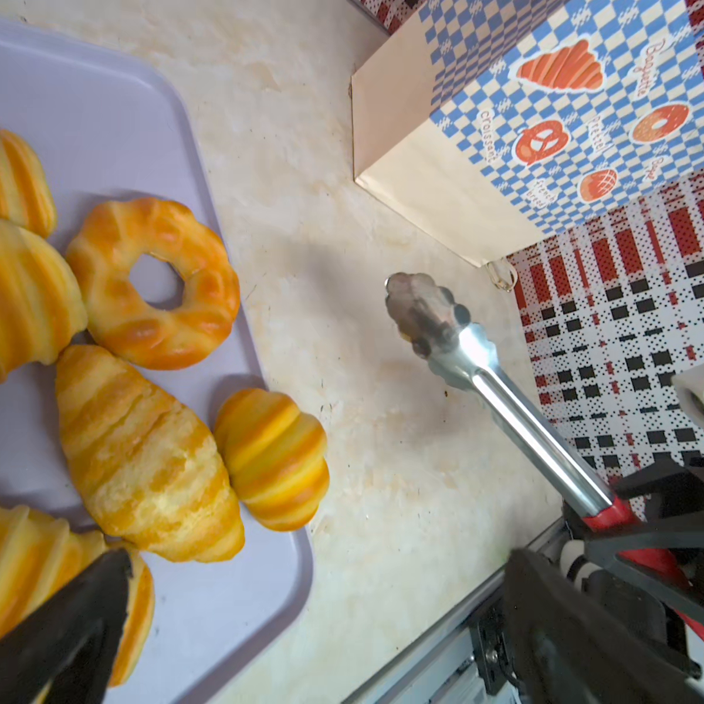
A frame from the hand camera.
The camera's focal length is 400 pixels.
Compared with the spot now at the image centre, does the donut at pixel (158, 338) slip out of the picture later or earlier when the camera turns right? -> earlier
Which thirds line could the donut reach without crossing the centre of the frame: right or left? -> left
